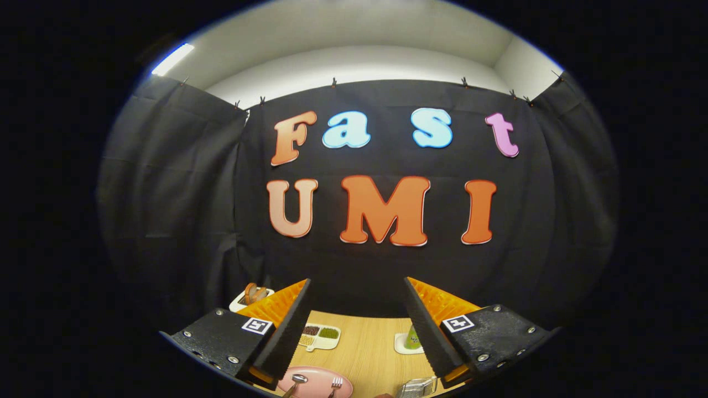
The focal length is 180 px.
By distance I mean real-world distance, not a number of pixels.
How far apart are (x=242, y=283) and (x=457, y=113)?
1.562 metres

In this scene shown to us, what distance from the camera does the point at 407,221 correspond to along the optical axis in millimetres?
696

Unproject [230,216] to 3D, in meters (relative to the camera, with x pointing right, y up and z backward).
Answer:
(-0.729, -0.069, -0.844)

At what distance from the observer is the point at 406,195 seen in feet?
2.297

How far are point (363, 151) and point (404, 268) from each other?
601 mm

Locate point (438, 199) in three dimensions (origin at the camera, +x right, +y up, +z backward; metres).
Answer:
(0.317, 0.030, -0.674)

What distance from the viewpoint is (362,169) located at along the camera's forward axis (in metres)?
0.755

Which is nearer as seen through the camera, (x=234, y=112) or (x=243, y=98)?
(x=234, y=112)

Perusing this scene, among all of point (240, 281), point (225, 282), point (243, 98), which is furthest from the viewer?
point (243, 98)

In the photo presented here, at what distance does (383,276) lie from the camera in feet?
2.325

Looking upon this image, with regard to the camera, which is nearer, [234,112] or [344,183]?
[344,183]

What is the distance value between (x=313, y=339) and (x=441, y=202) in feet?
2.530

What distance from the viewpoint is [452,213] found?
658 mm

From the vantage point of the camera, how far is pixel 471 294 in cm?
61.3

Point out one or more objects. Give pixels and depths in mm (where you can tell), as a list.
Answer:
- wooden table (367, 345)
- wire cutlery holder (416, 387)
- pink plate (316, 382)
- divided dish (319, 336): 475 mm

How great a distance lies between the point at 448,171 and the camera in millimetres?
669

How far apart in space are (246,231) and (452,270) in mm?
1075

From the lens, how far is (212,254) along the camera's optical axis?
2.304 ft
